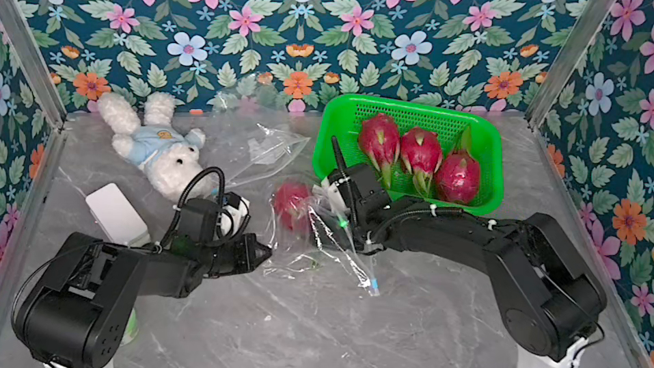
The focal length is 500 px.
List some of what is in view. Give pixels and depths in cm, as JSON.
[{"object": "pink dragon fruit in right bag", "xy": [421, 149], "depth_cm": 103.9}, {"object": "white plush bear toy", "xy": [151, 139], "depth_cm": 105.4}]
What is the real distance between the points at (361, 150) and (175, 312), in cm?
51.9
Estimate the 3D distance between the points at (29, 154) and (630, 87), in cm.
126.3
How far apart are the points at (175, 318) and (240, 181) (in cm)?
29.1
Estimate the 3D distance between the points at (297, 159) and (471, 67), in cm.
48.1
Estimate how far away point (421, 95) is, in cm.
122.1
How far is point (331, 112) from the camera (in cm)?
110.9
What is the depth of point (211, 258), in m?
0.83
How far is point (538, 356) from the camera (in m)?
0.53
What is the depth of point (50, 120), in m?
1.23
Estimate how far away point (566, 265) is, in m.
0.54
